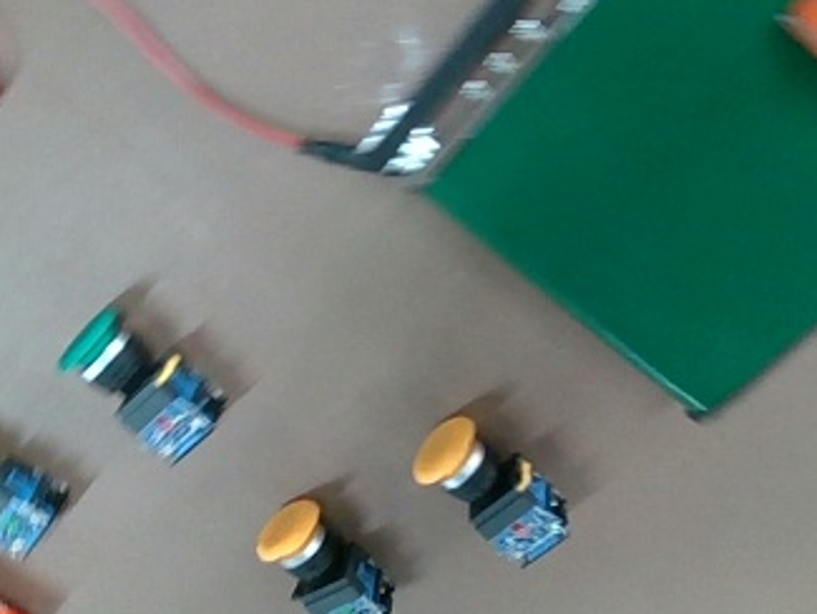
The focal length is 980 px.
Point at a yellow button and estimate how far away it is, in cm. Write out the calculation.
Position in the image: (448, 446)
Edges: (417, 480), (474, 423)
Size in the image = sqrt((474 - 417)^2 + (480 - 423)^2) = 81 px
Actual size: about 3.9 cm
Distance from the camera = focal length * actual size / size in the image = 980 * 3.9 / 81 = 47.2 cm
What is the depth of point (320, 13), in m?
0.415
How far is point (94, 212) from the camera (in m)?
0.467
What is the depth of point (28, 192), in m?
0.466
